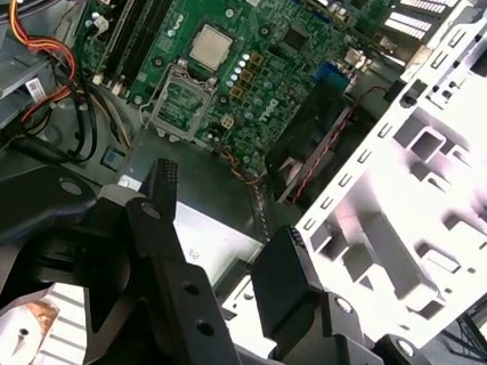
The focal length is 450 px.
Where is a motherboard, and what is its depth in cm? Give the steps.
Pixel: (219, 55)
Edges: (91, 72), (359, 72)
Apparent size = 359 - 91 = 268 px
Real size: about 25.6 cm
Depth = focal length * real size / apparent size = 450 * 25.6 / 268 = 43.0 cm
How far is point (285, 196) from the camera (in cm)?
36.2
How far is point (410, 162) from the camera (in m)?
0.51
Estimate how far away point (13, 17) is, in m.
0.35
